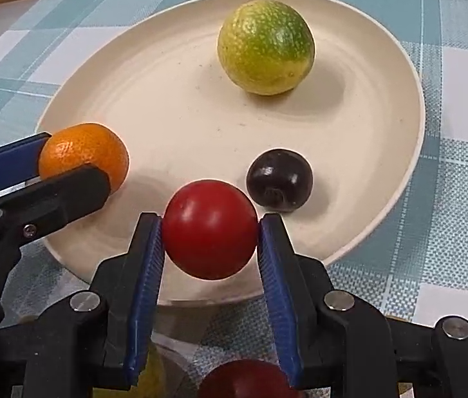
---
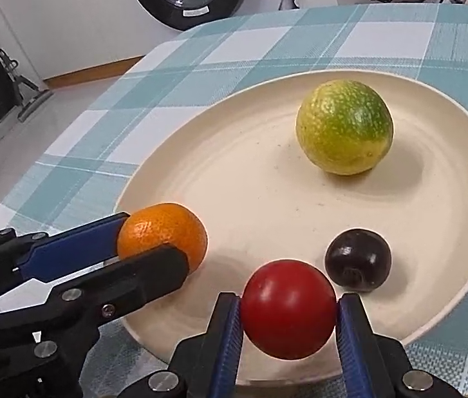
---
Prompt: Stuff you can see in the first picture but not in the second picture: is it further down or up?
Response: down

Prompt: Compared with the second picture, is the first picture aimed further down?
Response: yes

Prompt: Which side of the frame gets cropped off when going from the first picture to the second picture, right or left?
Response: right

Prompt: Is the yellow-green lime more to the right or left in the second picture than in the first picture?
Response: right

